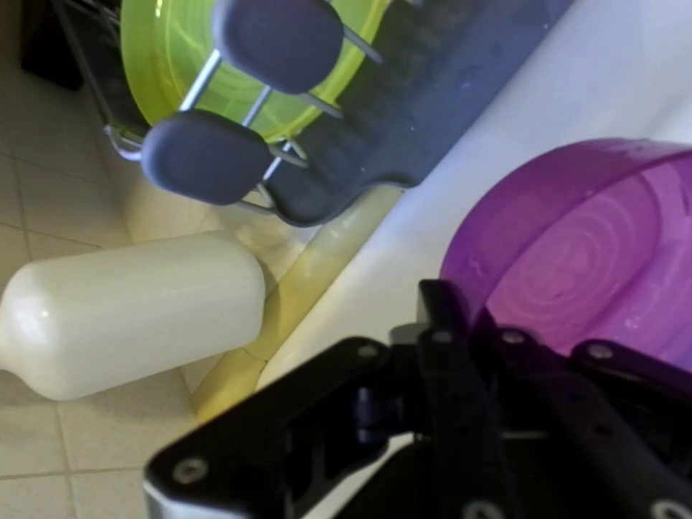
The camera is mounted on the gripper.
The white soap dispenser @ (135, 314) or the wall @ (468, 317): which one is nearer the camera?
wall

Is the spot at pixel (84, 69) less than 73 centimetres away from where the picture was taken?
Yes

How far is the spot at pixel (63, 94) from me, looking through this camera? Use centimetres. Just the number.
67.5

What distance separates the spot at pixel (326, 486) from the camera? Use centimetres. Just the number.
11.1

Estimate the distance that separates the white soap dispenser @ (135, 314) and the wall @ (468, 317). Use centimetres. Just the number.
21.0

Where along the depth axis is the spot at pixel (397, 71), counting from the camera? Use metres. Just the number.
0.294

